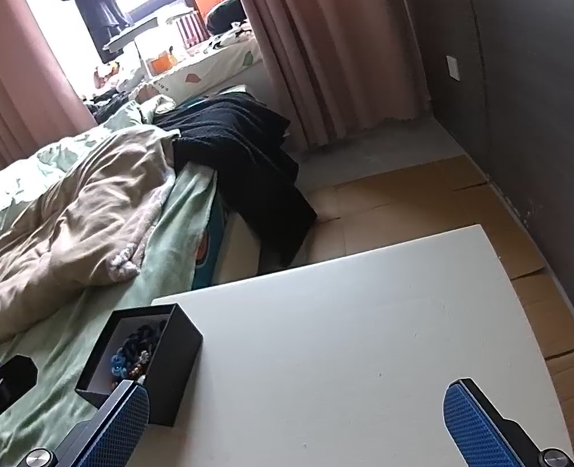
### Give the depth of the point at (461, 19) relative to the camera. Tell me briefly.
Looks like 857 millimetres.

### Range to the point at (24, 358)? Tell me briefly.
Roughly 131 millimetres from the viewpoint.

### What distance is the box @ (169, 364) from the camera at? Tell me briefly.
I'd say 317 millimetres.

